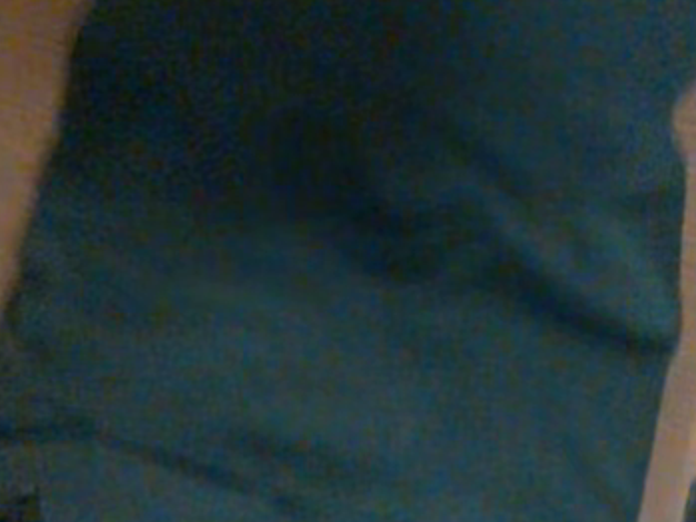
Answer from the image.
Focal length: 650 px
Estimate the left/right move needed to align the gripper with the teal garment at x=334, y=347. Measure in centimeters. left by 1.0
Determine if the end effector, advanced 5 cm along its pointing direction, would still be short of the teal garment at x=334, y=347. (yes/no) yes
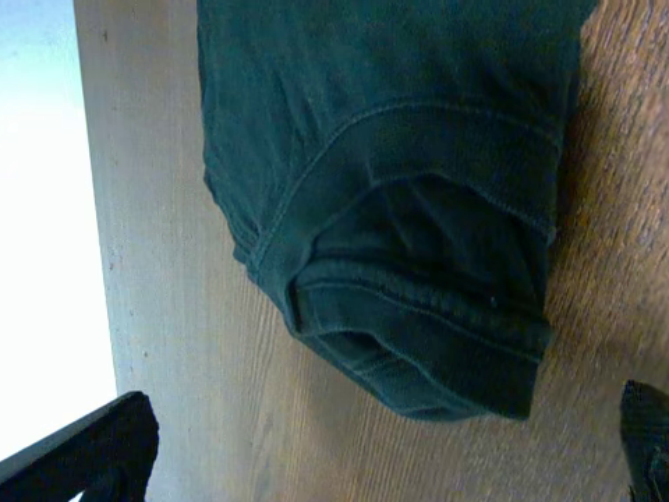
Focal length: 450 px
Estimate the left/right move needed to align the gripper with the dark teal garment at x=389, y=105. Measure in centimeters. right by 0.4
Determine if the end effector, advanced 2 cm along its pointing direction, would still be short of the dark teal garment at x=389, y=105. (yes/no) yes
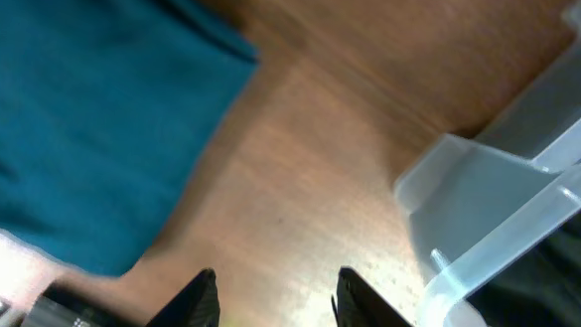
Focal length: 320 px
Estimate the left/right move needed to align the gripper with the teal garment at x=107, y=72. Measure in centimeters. left by 10.7
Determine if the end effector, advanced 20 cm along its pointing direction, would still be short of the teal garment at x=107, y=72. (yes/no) no
